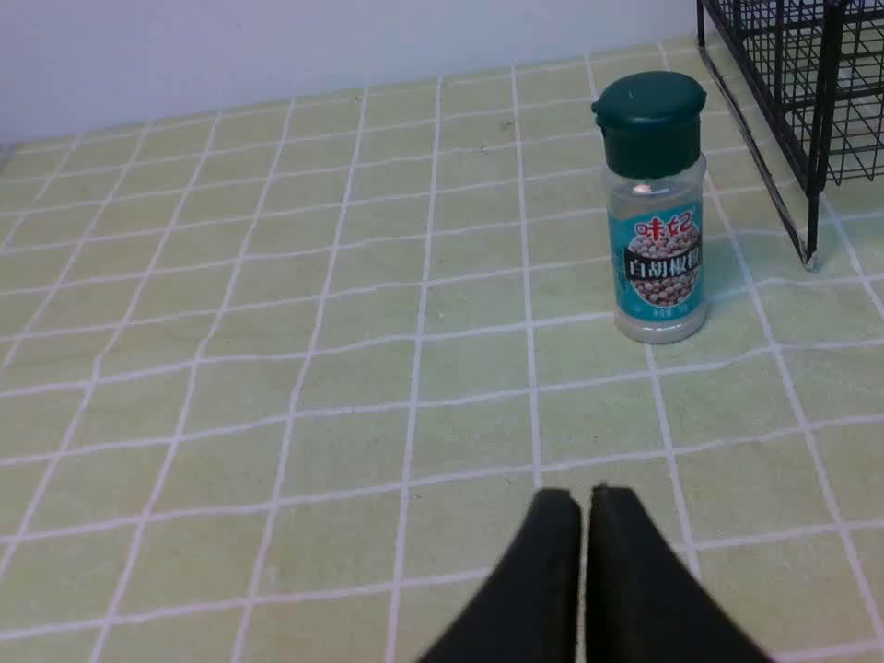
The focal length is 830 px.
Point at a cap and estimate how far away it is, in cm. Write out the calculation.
Position in the image: (649, 104)
Endpoints: (649, 72), (649, 178)
Apparent size = 178 - 72 = 106 px
Real size ≈ 3.8 cm
Distance = focal length · real size / apparent size = 830 · 3.8 / 106 = 29.8 cm
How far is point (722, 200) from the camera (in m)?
0.409
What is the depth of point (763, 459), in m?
0.290
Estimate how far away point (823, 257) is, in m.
0.367
